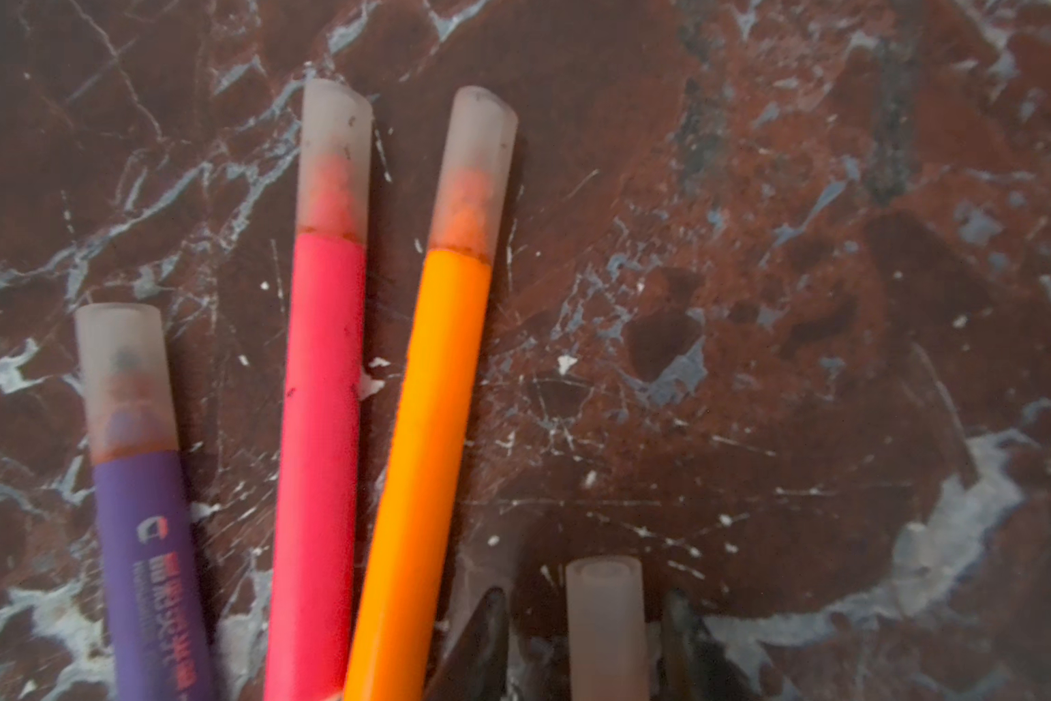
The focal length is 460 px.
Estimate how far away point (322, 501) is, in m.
0.099
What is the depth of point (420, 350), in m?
0.098
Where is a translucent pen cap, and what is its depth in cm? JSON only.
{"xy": [120, 329], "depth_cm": 11.2}
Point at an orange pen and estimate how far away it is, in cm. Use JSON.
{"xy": [406, 559], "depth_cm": 9.4}
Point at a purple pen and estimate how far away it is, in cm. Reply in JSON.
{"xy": [142, 514], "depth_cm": 10.4}
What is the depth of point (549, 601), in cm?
10.1
